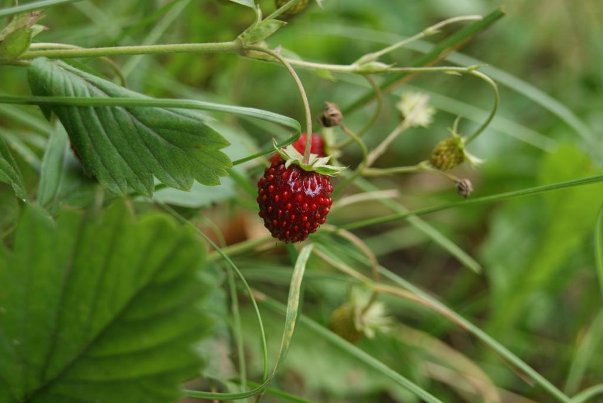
Query: How long is the curved stem at 417,36, as best you can tell?
Result: 2.2cm
Query: Estimate the actual length of the green leaf at 130,133.
A. 3.2cm B. 6.9cm
Result: A
Query: From where this photo was taken, how far away is the wild strawberry at 295,195?
A. 134.4cm B. 64.3cm C. 14.7cm D. 30.8cm
Result: C
Query: Can u tell how long the green sepal at 311,163 is
A. 2.2cm B. 1.1cm
Result: B
Query: Give me the width of the wild strawberry at 295,195, please.
A. 12.0cm B. 5.5cm C. 1.2cm D. 2.5cm
Result: C
Query: What would you say the width of the strawberry stem at 301,93 is?
Result: 0.1cm
